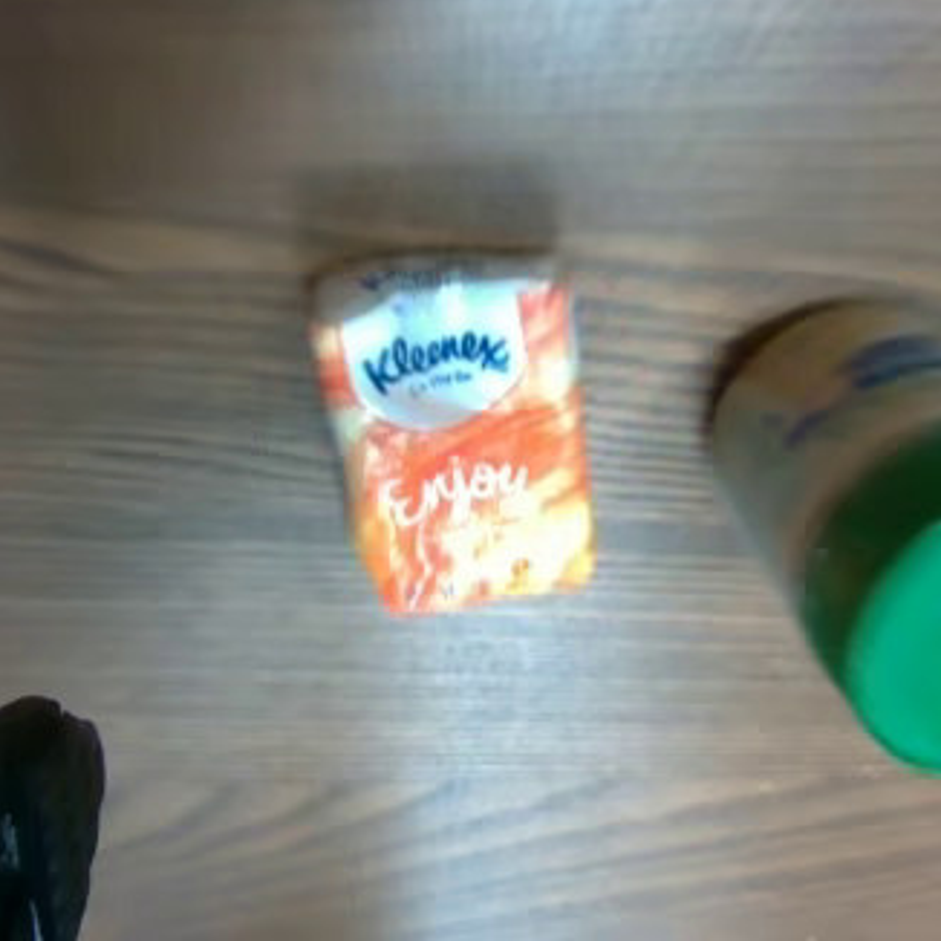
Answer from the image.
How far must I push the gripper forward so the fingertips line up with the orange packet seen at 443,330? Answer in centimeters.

9.8 cm in the pointing direction.

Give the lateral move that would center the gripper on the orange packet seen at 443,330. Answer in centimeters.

Probably 1.6 cm left.

